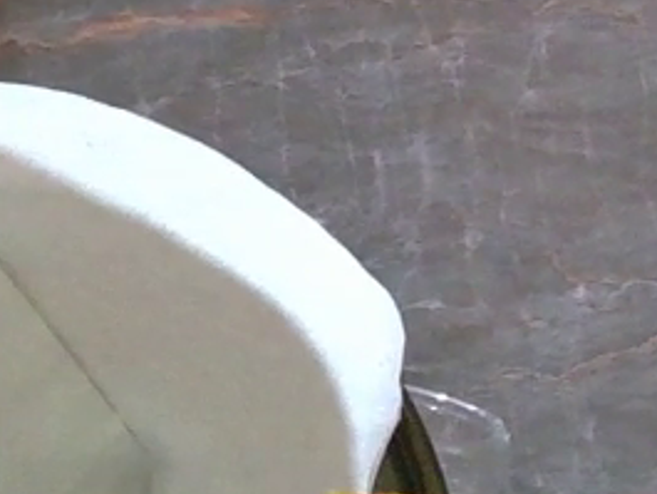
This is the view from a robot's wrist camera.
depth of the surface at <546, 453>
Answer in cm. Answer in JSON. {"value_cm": 28.5}
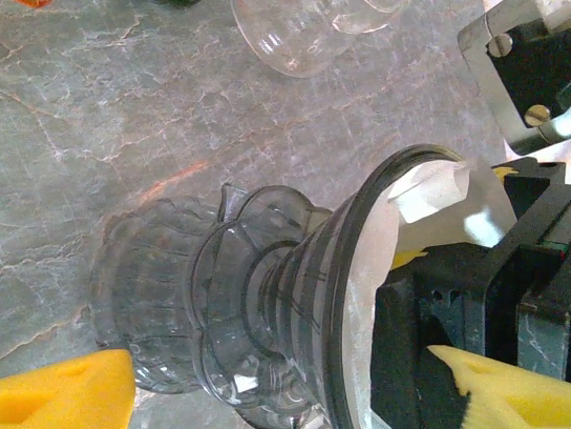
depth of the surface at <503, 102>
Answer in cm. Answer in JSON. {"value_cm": 10.9}
